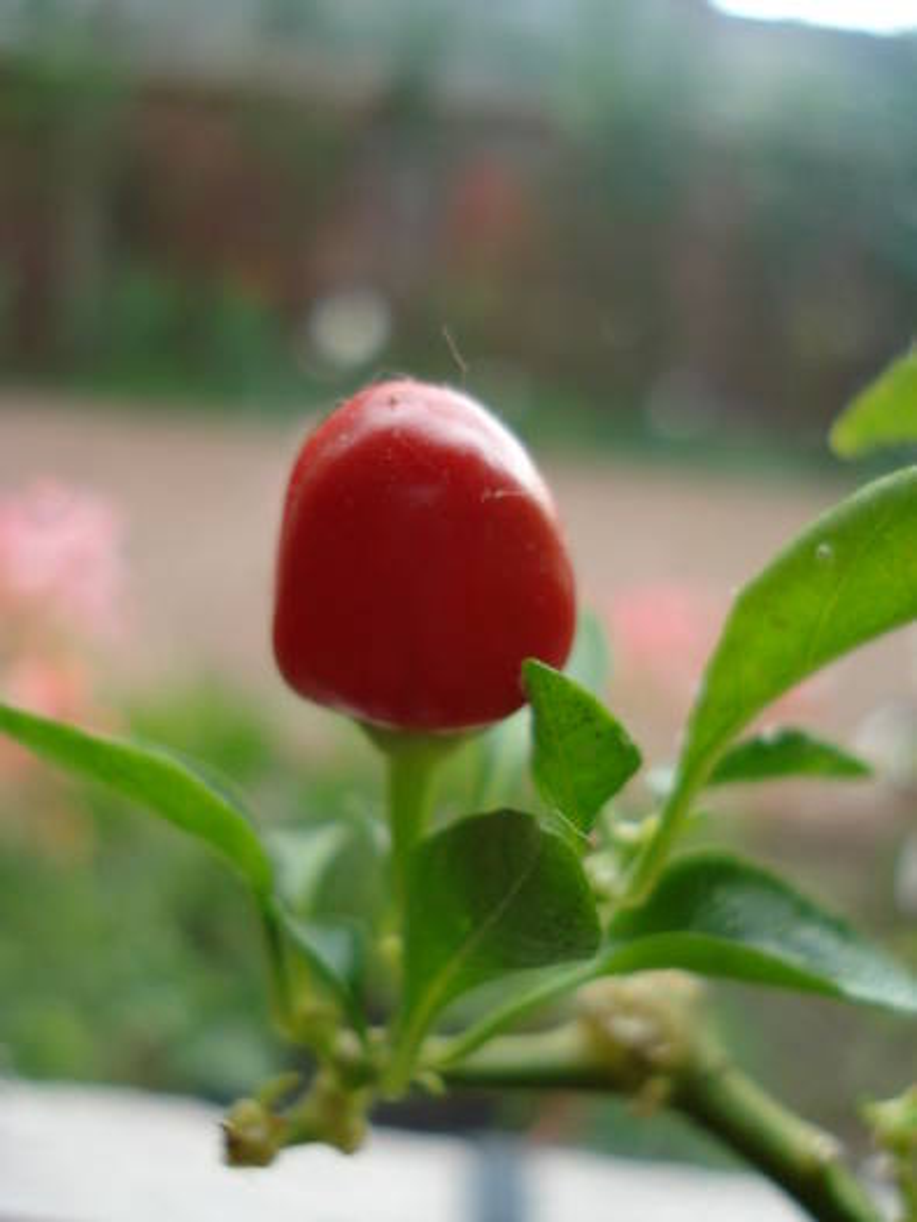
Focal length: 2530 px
Input: How wide does the green leaf at (492, 908) measure? Round it. Tell me briefly.
Output: Roughly 1 centimetre.
Input: What is the direct line distance between the glossy red pepper at (420, 562) and the green leaf at (492, 908)? Round it. Tell me briefly.
Output: About 2 centimetres.
